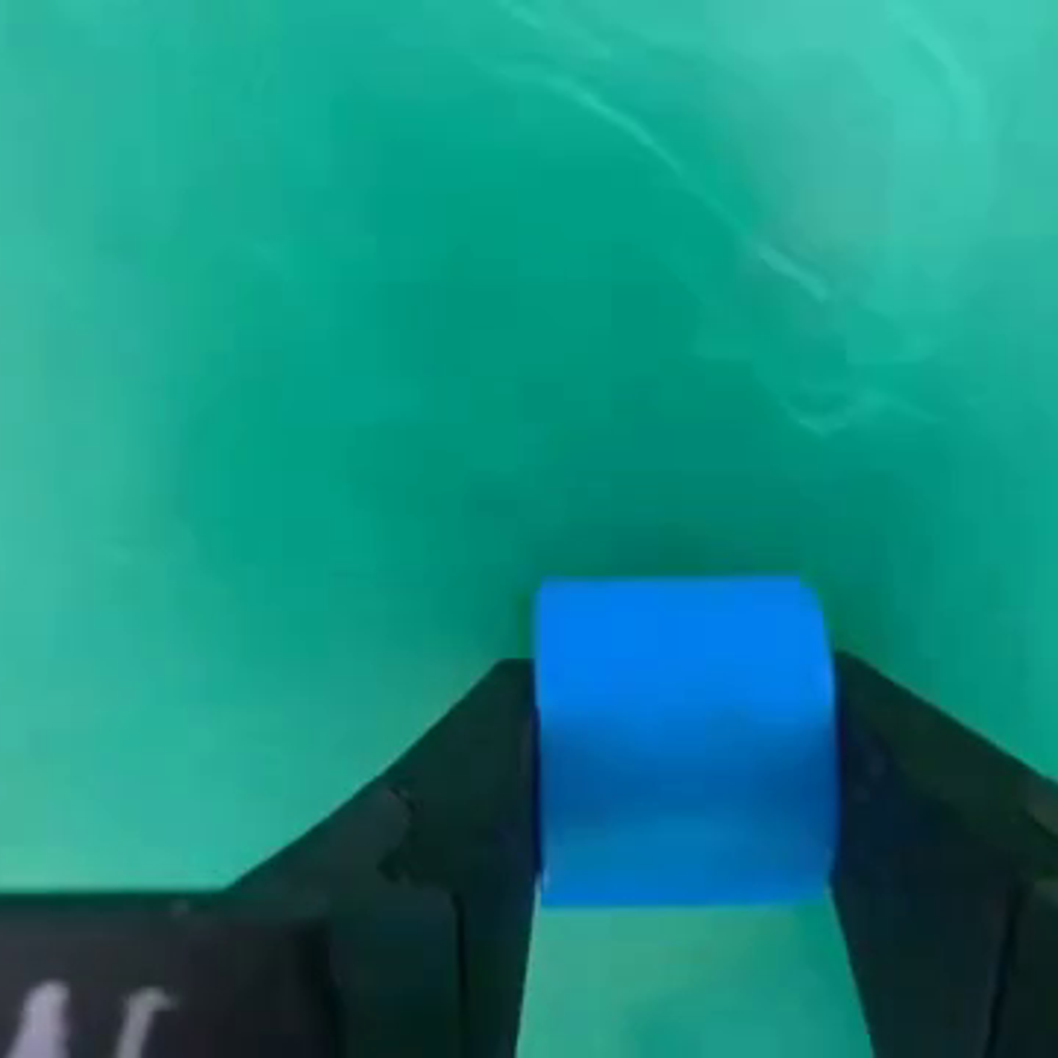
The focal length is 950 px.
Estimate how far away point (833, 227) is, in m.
0.10
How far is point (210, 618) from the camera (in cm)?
12.3
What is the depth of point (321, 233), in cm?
10.4
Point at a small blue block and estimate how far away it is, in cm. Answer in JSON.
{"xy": [686, 662], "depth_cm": 9.0}
